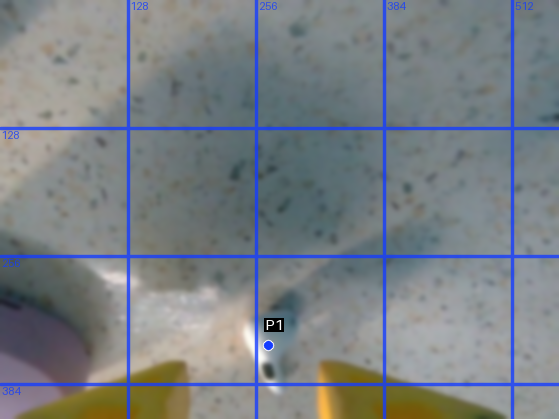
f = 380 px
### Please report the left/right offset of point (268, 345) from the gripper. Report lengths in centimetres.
right: 0.4

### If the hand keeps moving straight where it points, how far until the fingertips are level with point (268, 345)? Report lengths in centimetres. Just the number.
1.5

